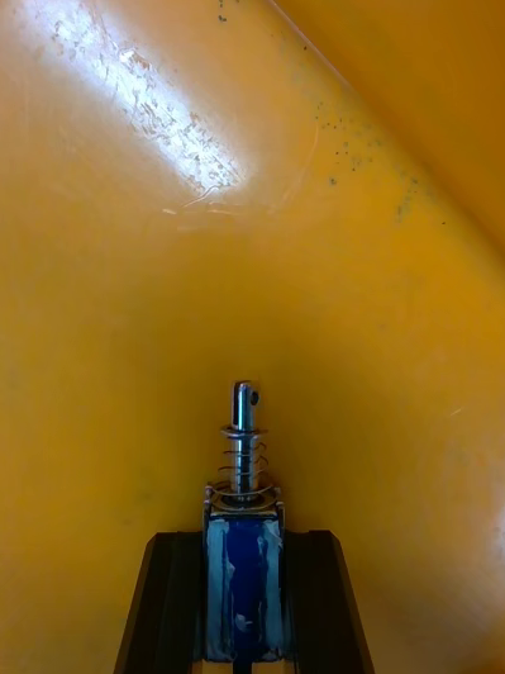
[INFO] pixel (446, 311) camera range (meters): 0.106
[INFO] range pixel (176, 631) to pixel (113, 521) (meters): 0.033
[INFO] pixel (113, 521) depth (meters): 0.105
[INFO] nearest pick (pixel (423, 323), pixel (176, 631)): pixel (176, 631)
